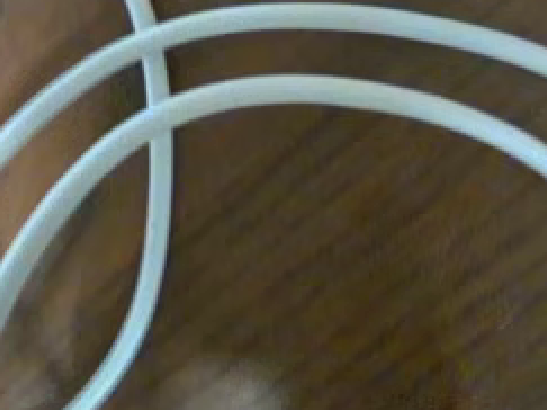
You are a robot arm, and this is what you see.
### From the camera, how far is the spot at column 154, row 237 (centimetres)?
10

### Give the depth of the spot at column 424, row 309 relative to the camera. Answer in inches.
4

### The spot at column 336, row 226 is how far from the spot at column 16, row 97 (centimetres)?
5

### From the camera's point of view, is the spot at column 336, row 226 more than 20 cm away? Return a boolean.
False

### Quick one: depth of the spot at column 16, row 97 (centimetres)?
10

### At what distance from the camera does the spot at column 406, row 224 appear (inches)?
4

